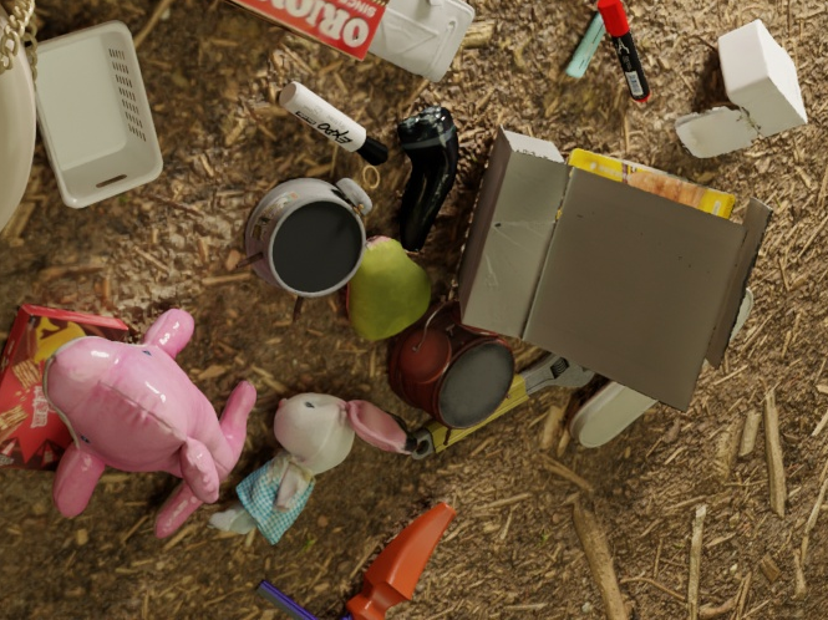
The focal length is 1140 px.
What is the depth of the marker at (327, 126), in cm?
100.8
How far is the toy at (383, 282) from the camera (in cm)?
107.4
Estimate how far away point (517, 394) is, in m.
1.245
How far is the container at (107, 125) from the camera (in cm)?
85.3
